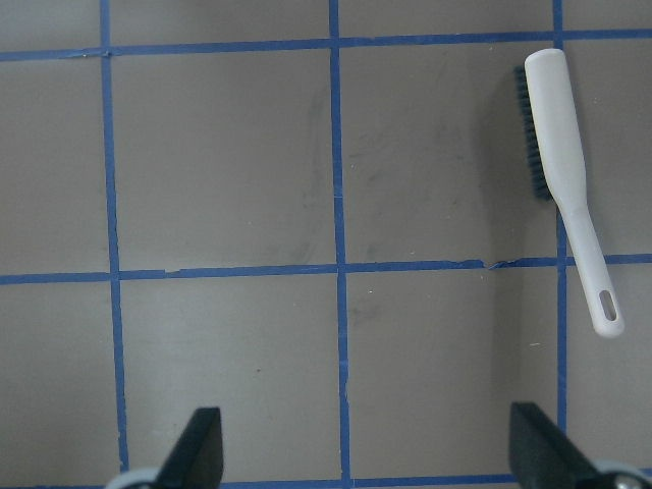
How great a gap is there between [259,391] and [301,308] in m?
0.104

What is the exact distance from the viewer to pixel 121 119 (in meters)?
0.504

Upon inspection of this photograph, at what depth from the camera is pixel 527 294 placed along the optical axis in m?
0.513

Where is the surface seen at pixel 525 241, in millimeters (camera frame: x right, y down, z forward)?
(209, 1, 510)

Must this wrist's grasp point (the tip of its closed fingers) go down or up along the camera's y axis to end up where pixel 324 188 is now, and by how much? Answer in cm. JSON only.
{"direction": "up", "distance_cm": 11.6}

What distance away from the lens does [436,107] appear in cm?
50.2

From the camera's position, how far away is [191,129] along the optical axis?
504 mm

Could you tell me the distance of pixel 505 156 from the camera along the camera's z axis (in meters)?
0.505

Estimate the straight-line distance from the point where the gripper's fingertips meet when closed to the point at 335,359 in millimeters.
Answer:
364

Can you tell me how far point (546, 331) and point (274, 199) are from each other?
330 millimetres

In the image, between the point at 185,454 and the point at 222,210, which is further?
the point at 222,210

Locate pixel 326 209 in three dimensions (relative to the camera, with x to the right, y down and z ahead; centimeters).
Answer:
(-0.6, -3.5, 50.8)

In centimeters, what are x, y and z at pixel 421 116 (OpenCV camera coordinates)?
(9.5, -13.3, 50.3)

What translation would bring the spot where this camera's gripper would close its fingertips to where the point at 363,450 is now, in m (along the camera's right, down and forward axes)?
(0.024, 0.172, 0.362)

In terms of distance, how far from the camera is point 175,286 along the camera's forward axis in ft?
1.682

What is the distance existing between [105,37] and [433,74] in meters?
0.352

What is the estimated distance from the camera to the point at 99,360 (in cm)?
51.6

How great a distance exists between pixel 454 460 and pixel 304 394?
183mm

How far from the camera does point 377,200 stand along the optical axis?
0.508m

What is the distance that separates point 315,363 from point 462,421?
6.87 inches

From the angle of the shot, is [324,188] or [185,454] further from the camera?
[324,188]

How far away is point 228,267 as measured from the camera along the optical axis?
51.2 cm

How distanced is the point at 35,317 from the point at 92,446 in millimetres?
157

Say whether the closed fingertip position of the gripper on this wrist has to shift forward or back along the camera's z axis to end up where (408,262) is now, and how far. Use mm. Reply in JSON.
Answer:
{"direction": "forward", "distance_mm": 351}
